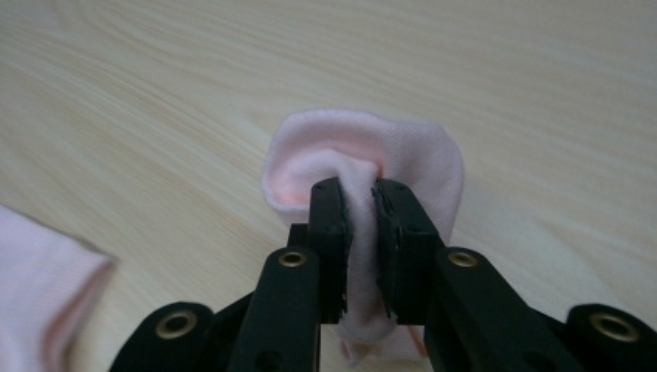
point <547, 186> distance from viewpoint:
15 centimeters
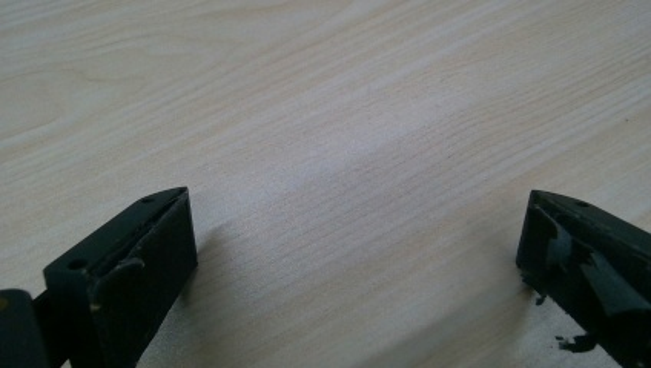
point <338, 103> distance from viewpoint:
12 centimeters
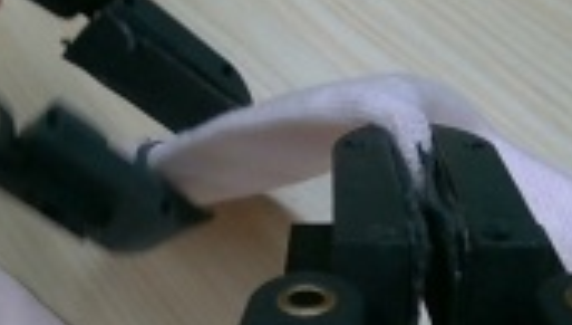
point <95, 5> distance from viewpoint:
17 centimeters
